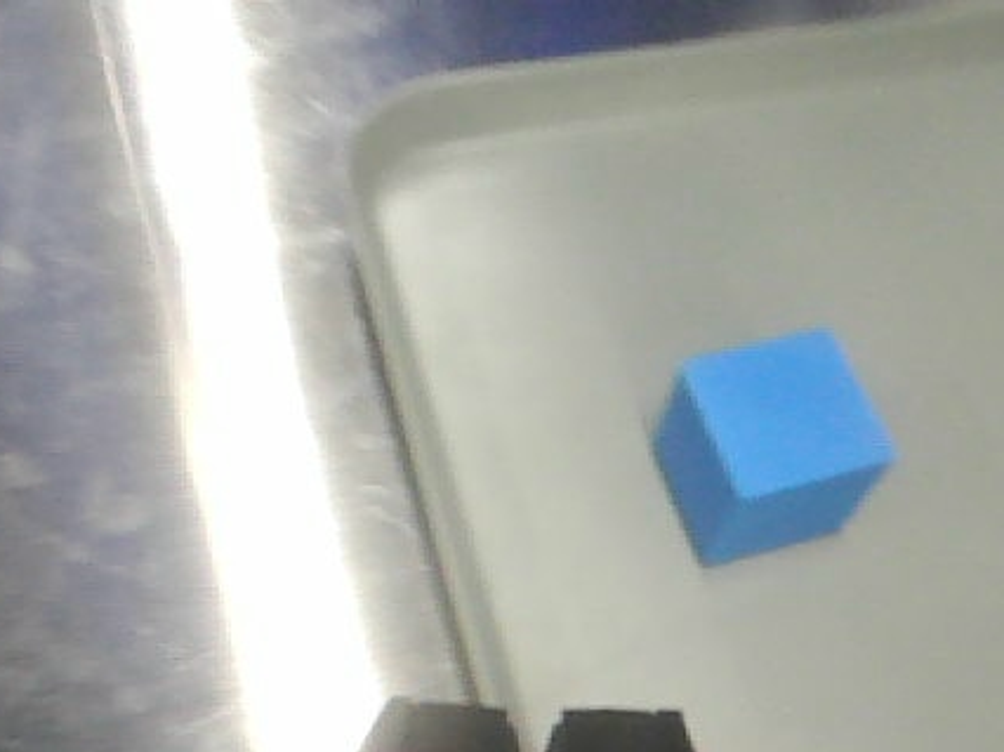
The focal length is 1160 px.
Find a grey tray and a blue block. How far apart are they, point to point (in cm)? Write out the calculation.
Grey tray: at (991, 713), depth: about 25.8 cm
Blue block: at (771, 446), depth: about 23.8 cm
Gap in the image plane: about 7.8 cm
Depth gap = 25.8 - 23.8 = 2.0 cm
Distance = sqrt(gap in the image plane^2 + depth gap^2) = sqrt(7.8^2 + 2.0^2) = 8.1 cm
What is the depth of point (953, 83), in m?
0.352
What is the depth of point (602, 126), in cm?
32.8
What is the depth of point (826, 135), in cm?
33.7
